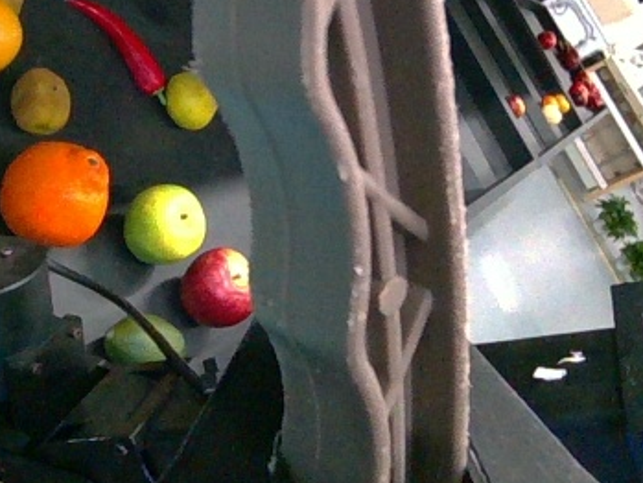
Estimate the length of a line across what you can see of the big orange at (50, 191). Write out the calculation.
Actual size ≈ 9.0 cm
Opposite edges: (3, 176), (105, 209)
Apparent size = √((105 - 3)² + (209 - 176)²) = 107 px
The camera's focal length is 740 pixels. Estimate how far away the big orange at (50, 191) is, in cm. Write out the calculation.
Depth = focal length · actual size / apparent size = 740 · 9.0 / 107 = 62.2 cm
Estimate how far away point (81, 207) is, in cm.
62.3
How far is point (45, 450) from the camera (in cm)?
31.6
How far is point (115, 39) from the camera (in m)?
0.86
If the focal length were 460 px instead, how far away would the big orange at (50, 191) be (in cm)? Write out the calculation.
Depth = focal length · actual size / apparent size = 460 · 9.0 / 107 = 38.7 cm
